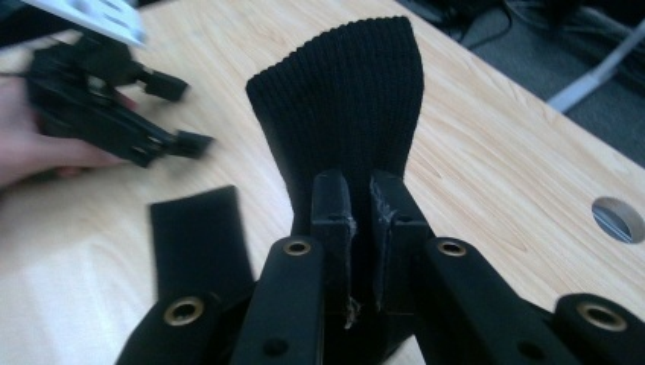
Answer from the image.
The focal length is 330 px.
**Relative to the surface at 356,253, how far back does the surface at 52,172 sit?**
roughly 20.4cm

**Range to the black sock at 343,107?**
roughly 10.6cm

**farther from camera: the surface at 479,274 than the surface at 505,55?**
no

